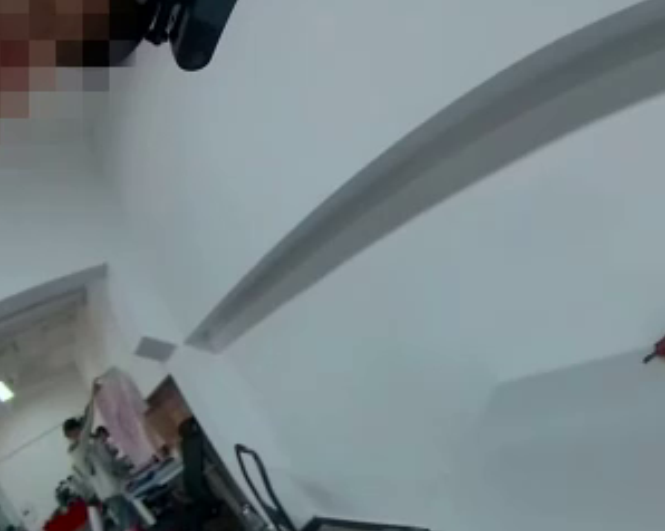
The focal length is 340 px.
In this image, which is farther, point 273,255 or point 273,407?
point 273,407

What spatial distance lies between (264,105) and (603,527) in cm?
111.2

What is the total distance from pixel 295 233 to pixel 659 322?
0.925 m

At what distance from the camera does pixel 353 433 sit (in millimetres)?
1185

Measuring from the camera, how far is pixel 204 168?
1143 millimetres

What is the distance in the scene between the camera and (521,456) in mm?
476

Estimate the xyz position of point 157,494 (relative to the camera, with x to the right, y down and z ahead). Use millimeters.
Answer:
(-1222, 1391, 1796)

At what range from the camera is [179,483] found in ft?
6.076

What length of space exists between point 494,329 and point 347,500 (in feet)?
3.882

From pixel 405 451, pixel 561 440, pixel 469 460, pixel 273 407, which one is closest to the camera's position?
pixel 561 440

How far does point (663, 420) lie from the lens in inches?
13.23

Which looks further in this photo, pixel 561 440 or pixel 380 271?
pixel 380 271

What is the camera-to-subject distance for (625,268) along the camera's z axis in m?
0.559

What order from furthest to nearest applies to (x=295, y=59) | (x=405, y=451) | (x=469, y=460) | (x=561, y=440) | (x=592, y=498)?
(x=405, y=451) → (x=295, y=59) → (x=469, y=460) → (x=561, y=440) → (x=592, y=498)

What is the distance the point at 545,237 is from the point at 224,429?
1.575 meters

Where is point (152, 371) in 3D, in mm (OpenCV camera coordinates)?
(-1258, 660, 2171)

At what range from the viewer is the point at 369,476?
1196 mm

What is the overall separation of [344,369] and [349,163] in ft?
2.213

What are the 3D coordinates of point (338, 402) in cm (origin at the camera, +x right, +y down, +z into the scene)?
(1.1, 50.7, 119.3)

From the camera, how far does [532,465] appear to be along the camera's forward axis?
0.435 m

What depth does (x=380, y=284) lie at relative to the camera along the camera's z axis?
3.144 feet

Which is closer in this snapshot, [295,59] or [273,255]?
[295,59]

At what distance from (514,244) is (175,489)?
93.22 inches
